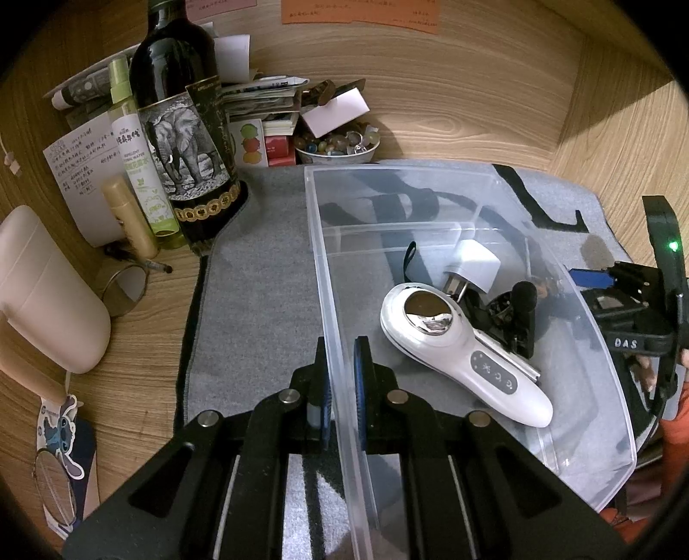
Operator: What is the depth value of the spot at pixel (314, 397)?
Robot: 7.8 cm
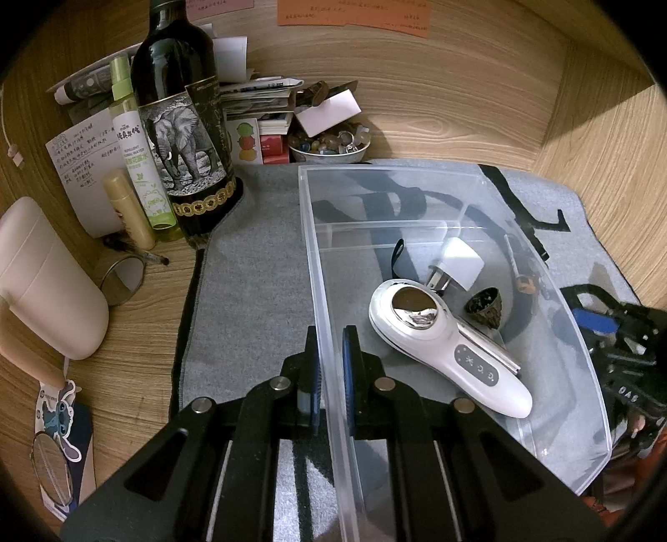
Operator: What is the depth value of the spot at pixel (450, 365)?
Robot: 14.3 cm
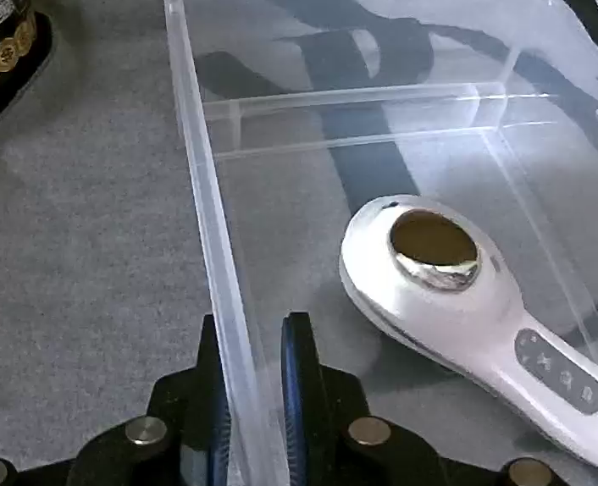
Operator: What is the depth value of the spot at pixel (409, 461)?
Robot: 7.3 cm
